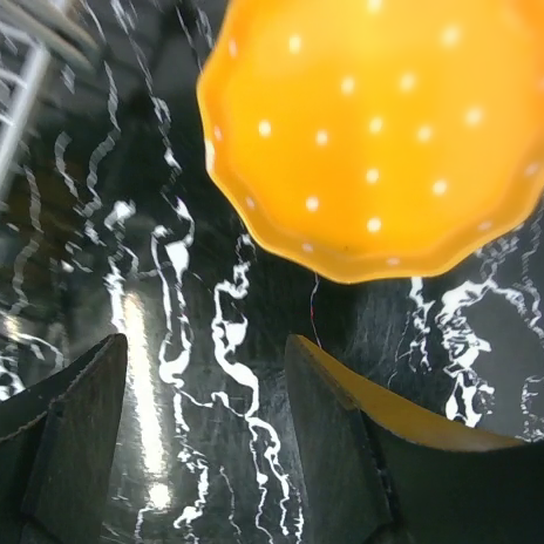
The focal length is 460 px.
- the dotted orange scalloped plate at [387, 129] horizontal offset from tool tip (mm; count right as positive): 103
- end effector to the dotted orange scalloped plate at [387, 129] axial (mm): 154
